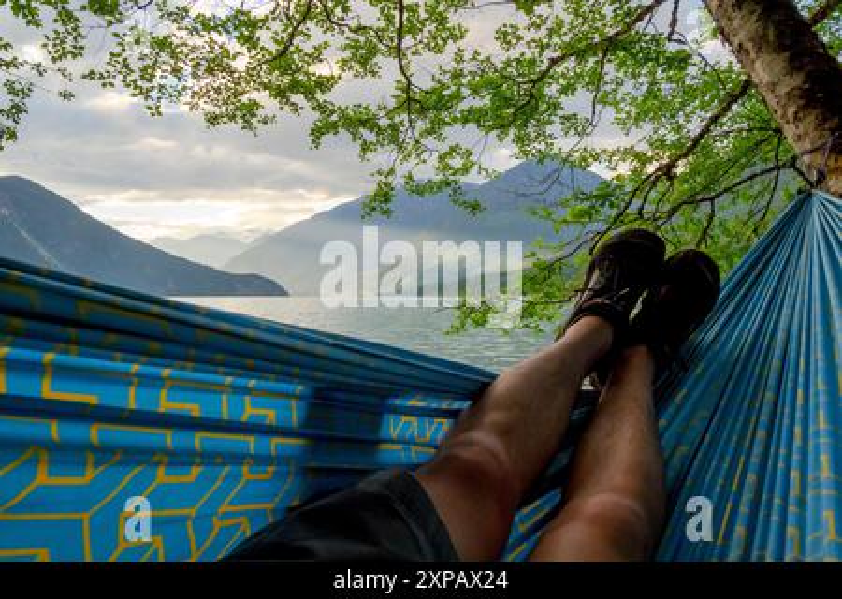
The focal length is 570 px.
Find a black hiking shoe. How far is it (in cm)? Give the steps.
Location: (618, 285)
Endpoints: (592, 382), (640, 229)
Size in the image = sqrt((640 - 592)**2 + (382 - 229)**2) = 160 px
Real size ~ 30.1 cm
Depth = focal length * real size / size in the image = 570 * 30.1 / 160 = 107.2 cm
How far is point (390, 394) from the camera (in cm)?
70.7
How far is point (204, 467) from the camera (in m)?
0.552
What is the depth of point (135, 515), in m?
0.500
